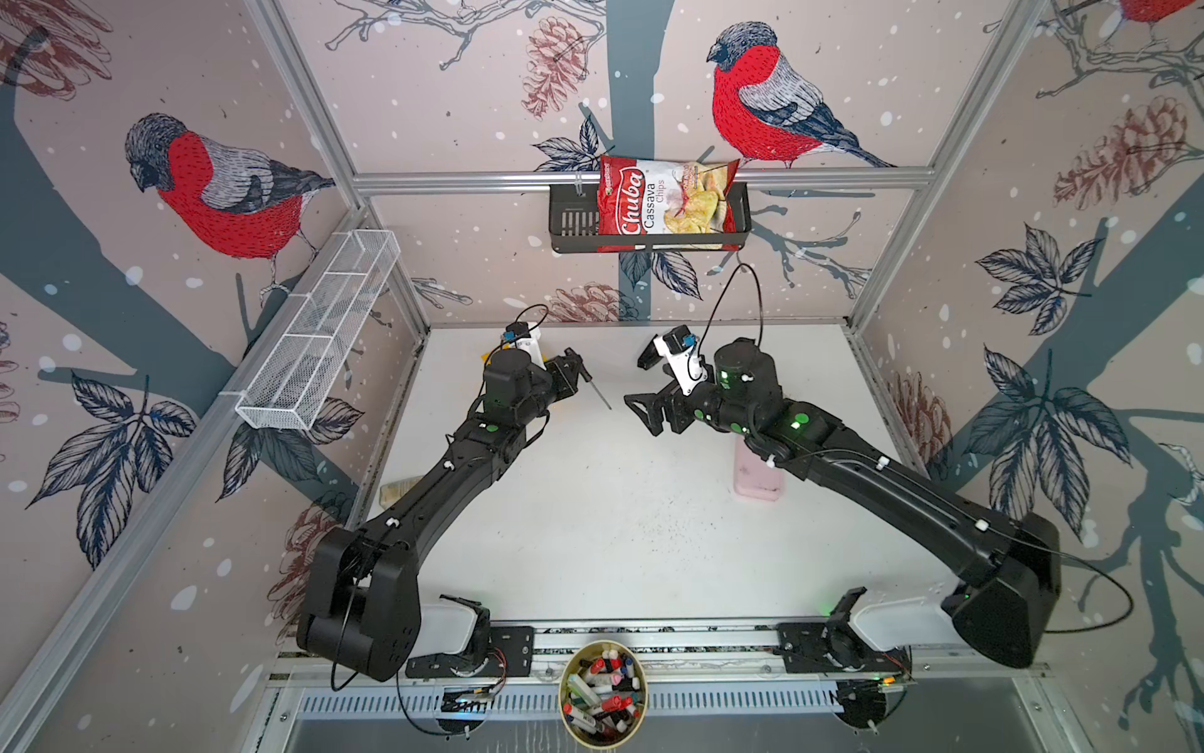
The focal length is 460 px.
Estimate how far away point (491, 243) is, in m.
1.092
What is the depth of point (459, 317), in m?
1.262
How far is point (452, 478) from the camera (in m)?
0.534
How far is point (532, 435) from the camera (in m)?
0.711
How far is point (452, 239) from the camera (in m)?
1.080
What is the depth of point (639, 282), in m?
1.188
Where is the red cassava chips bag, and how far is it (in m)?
(670, 197), 0.885 m
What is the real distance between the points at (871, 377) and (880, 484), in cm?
78.5
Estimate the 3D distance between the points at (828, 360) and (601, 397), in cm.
63.8
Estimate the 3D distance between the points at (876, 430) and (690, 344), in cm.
65.9
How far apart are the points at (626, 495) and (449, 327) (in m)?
0.697
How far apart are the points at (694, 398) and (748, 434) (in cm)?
9.0
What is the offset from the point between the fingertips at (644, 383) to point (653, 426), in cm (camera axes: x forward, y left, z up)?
-8.5, -0.6, -5.7
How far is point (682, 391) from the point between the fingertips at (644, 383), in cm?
10.7
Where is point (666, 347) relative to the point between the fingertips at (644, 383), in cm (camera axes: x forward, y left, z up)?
-9.8, -2.4, 5.4
